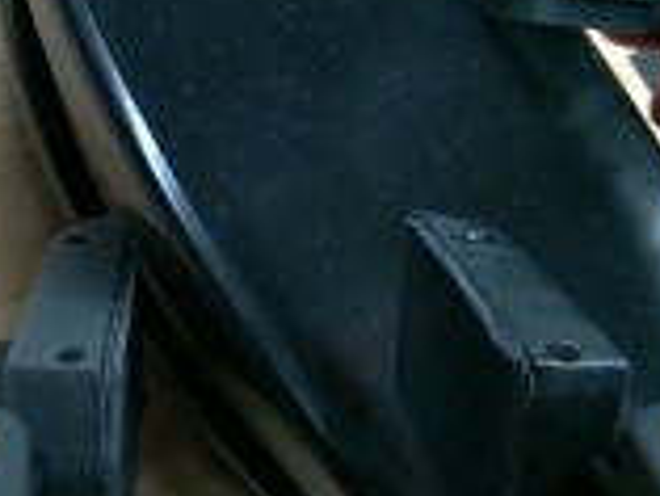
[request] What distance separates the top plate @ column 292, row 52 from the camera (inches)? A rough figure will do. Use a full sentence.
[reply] From the viewpoint of this photo, the top plate @ column 292, row 52 is 7 inches away.
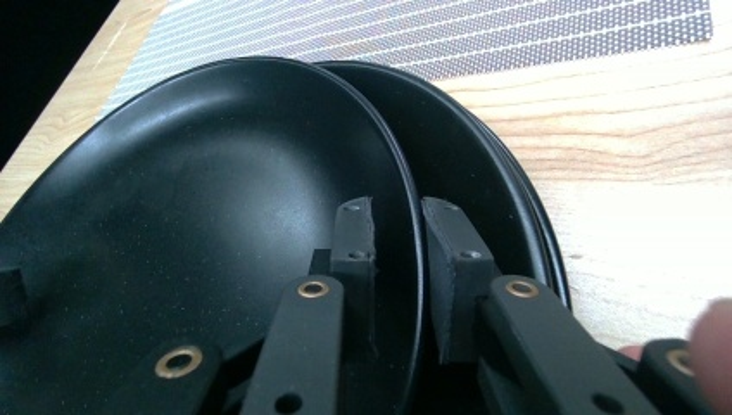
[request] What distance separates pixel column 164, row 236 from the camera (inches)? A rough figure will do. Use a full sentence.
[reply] From the viewpoint of this photo, pixel column 164, row 236 is 7 inches away.
